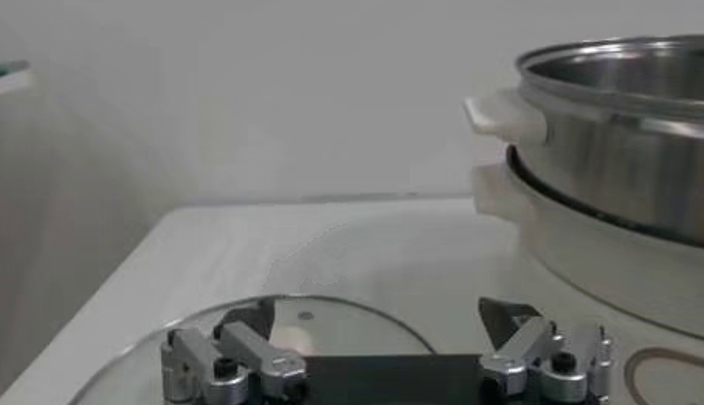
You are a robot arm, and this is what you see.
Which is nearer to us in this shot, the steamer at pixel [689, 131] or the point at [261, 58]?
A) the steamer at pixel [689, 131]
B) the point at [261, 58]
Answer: A)
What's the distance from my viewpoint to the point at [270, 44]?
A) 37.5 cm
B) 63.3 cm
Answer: B)
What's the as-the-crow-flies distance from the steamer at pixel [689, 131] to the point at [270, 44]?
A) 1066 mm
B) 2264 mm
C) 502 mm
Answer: C)
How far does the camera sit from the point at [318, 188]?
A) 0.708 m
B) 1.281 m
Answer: A)
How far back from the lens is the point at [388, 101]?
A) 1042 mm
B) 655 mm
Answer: B)
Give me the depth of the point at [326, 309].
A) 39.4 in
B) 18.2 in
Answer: B)
